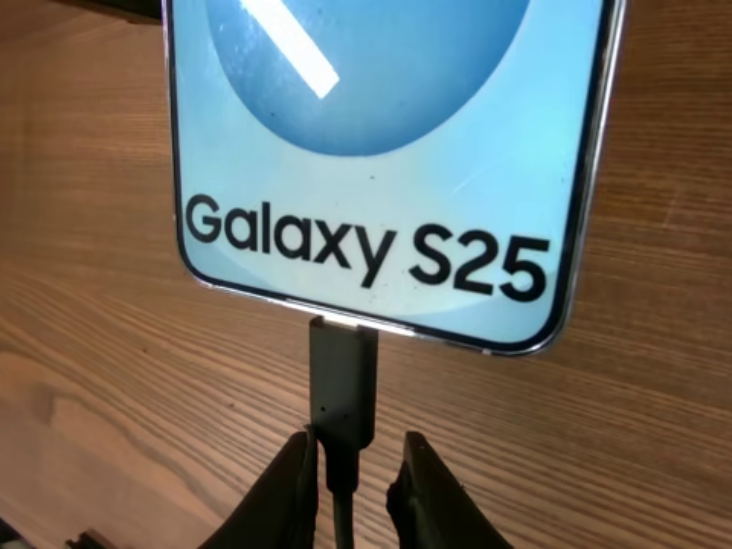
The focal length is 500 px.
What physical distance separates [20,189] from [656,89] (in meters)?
0.553

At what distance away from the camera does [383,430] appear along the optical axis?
294mm

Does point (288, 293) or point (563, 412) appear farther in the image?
point (563, 412)

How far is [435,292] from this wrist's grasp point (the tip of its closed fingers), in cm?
4.2

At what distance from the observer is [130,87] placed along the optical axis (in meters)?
0.402

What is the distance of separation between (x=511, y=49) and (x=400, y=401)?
9.84 inches

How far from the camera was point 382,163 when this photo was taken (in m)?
0.071

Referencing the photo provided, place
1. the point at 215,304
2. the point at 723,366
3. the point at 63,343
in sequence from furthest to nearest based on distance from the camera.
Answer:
the point at 63,343, the point at 215,304, the point at 723,366

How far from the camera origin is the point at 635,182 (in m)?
0.225

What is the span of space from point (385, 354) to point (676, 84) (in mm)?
195

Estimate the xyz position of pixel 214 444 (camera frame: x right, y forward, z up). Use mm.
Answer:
(-114, 368, -127)

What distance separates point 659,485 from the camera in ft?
0.737

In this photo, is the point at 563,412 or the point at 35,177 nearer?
the point at 563,412

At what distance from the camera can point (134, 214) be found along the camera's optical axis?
0.403m

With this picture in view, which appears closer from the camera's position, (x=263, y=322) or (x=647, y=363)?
(x=647, y=363)

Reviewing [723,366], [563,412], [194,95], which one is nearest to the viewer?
[194,95]

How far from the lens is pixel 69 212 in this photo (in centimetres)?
45.2

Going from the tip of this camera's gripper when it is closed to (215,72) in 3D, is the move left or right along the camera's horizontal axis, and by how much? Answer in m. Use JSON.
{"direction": "left", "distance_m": 0.023}

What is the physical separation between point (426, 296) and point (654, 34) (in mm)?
219

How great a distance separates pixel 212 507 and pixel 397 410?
0.185 m

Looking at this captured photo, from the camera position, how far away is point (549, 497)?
24.9cm

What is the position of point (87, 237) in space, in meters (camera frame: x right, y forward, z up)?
(-0.249, 0.438, 0.034)

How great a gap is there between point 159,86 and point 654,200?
353 millimetres

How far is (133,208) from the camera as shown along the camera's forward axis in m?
0.404

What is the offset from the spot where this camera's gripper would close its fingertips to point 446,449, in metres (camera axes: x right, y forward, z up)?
(0.046, 0.181, -0.063)

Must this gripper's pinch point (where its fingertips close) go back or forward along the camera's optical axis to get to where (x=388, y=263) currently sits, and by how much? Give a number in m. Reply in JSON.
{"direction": "back", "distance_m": 0.021}

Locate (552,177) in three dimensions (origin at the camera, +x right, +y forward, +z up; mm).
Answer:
(23, 61, 12)
